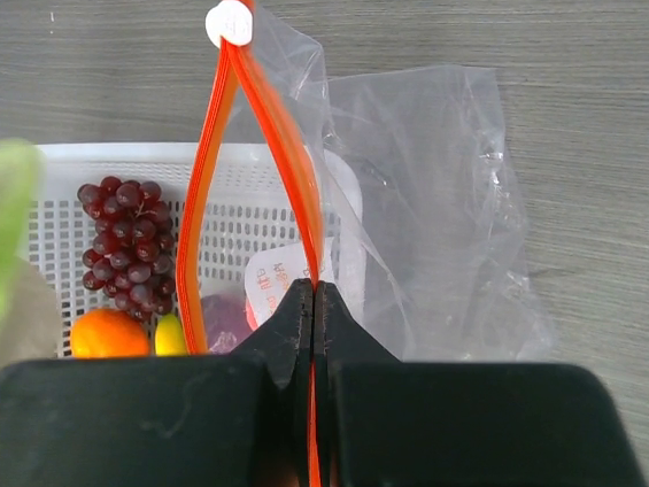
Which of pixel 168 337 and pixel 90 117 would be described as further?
pixel 90 117

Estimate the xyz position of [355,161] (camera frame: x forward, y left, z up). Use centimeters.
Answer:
(37.5, -2.6, 6.8)

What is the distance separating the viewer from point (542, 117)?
328mm

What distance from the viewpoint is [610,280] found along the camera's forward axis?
12.57 inches

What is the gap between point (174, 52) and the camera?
1.479 ft

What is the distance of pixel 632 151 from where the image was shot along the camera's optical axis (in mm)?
308

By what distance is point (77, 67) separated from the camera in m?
0.50

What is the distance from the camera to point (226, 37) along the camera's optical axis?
0.15 metres

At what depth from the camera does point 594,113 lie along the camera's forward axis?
0.32 metres

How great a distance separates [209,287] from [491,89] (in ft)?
1.02

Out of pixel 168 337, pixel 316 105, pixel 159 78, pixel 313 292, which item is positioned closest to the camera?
pixel 313 292

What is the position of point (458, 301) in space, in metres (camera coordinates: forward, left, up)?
(0.361, -0.108, -0.047)

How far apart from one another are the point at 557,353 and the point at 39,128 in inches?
23.54

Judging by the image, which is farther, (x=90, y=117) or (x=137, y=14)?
(x=90, y=117)

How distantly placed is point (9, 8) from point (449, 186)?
570 mm

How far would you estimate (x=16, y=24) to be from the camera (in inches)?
21.13

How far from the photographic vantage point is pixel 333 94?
0.38m

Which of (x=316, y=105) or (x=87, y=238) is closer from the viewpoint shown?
(x=316, y=105)

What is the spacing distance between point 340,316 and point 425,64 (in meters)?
0.31

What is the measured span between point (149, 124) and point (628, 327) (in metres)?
0.47

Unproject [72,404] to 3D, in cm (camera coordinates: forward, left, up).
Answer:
(3.3, 1.9, -1.2)

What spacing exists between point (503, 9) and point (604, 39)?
7.3cm

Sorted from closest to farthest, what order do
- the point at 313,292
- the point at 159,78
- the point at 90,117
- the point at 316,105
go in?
1. the point at 313,292
2. the point at 316,105
3. the point at 159,78
4. the point at 90,117
